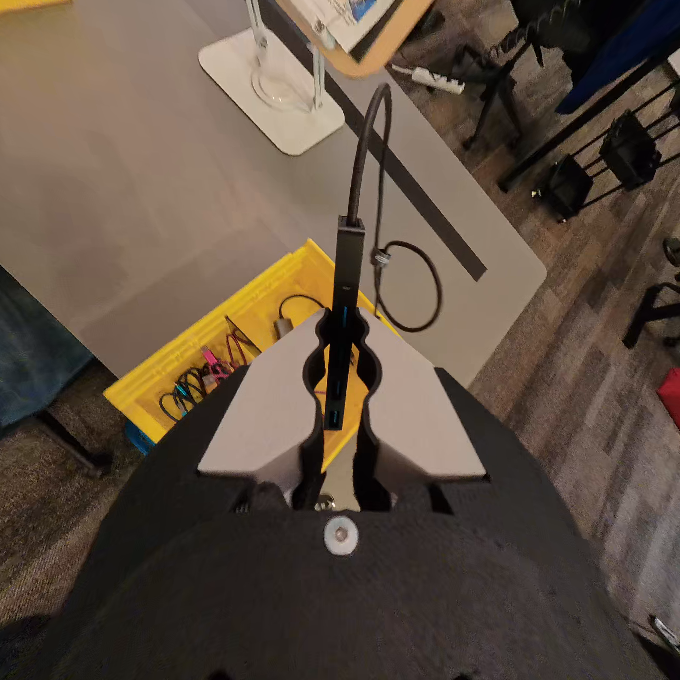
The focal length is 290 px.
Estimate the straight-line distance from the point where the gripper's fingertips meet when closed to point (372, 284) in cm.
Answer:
36.7

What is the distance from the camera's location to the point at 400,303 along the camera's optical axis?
1.696 ft

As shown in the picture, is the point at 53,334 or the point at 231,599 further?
the point at 53,334

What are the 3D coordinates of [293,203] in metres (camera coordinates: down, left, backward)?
(-0.232, 0.079, -0.485)

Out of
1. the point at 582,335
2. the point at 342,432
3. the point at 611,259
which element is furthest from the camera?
the point at 611,259

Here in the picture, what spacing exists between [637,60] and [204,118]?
199.5 cm

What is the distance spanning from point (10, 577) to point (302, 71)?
4.711ft

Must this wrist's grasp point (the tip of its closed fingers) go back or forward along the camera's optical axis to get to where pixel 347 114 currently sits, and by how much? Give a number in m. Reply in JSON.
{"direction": "forward", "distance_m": 0.406}

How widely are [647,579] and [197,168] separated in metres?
2.662

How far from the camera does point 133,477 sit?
62 millimetres

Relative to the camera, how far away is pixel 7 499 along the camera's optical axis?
0.800 meters

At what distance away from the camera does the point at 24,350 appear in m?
0.376

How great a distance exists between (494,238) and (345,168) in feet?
1.165

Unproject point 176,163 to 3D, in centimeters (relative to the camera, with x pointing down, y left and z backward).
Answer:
(-26.8, 24.8, -43.4)

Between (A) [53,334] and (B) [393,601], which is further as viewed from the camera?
(A) [53,334]

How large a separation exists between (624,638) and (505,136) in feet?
7.955

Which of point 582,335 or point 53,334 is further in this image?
point 582,335

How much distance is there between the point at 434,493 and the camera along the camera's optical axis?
6.1 cm

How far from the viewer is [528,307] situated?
1.600 meters

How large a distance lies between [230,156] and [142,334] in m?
0.314

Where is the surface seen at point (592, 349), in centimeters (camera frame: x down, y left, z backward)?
(5.8, -151.5, -171.0)

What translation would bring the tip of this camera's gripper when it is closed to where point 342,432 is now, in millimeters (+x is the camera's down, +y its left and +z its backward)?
(130, -2, -202)

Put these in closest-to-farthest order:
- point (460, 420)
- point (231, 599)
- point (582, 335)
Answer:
point (231, 599) < point (460, 420) < point (582, 335)

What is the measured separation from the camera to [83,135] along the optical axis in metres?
0.399

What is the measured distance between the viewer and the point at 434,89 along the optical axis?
165.0 cm

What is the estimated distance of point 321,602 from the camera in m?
0.042

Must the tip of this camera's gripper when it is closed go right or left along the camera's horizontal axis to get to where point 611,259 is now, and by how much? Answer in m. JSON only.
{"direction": "right", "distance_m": 1.845}
